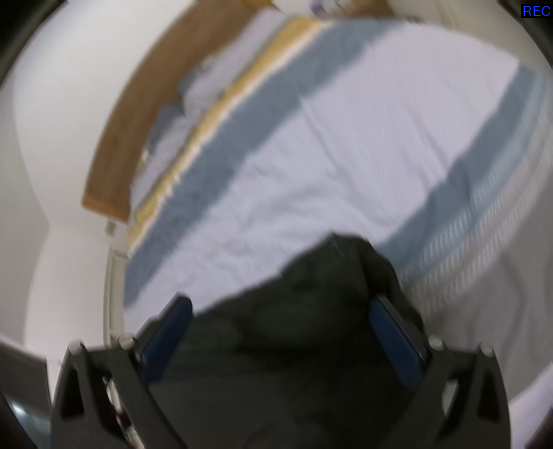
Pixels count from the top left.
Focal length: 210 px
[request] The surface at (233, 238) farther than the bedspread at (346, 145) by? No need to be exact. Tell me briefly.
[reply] Roughly 4 inches farther from the camera.
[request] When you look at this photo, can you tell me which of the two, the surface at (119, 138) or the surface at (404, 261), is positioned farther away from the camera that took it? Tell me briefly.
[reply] The surface at (119, 138) is the more distant one.
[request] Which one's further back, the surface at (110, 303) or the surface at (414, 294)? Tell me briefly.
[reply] The surface at (110, 303), by depth.
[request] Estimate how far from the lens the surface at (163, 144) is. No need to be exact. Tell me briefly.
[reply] Looks like 37 inches.
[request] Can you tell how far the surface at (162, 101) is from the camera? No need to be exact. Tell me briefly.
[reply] That's 37 inches.
